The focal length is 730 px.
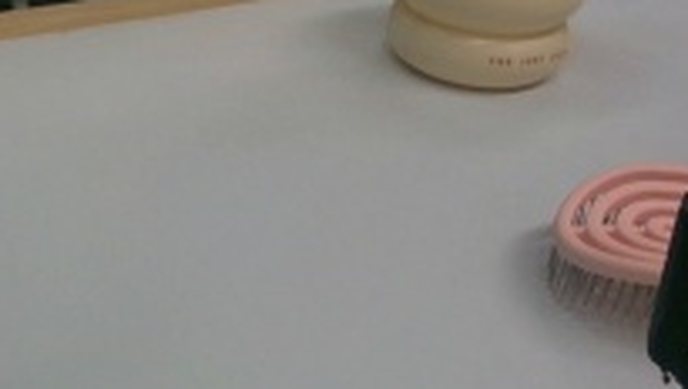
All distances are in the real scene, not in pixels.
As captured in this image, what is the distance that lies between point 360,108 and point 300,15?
13.2 cm

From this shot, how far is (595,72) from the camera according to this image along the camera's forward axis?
1.494 feet

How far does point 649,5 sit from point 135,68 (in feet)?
1.230

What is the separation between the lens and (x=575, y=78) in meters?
0.447

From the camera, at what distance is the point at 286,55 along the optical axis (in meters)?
0.437

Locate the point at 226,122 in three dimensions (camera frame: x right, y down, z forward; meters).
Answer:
(-0.060, -0.036, 0.363)

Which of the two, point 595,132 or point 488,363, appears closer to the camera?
point 488,363

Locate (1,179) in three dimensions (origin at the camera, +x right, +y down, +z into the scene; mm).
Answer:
(-151, -7, 302)

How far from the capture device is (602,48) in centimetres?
48.8

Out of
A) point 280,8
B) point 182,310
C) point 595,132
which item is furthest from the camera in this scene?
point 280,8

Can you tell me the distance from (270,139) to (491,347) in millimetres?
151

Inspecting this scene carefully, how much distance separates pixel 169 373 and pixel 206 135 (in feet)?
0.489

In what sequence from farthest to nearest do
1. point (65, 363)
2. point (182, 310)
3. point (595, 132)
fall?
point (595, 132), point (182, 310), point (65, 363)

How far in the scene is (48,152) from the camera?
0.324m

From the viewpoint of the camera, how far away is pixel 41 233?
27.7 cm

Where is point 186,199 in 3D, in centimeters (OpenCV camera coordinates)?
(-6.8, 0.2, 30.7)

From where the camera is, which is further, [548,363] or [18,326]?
[548,363]

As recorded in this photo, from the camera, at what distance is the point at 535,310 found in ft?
0.918

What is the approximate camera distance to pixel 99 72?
0.394 meters

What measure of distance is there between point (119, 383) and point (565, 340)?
0.154m

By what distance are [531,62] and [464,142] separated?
72 millimetres

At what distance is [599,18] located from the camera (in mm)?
532

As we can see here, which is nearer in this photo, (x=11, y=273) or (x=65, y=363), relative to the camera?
(x=65, y=363)
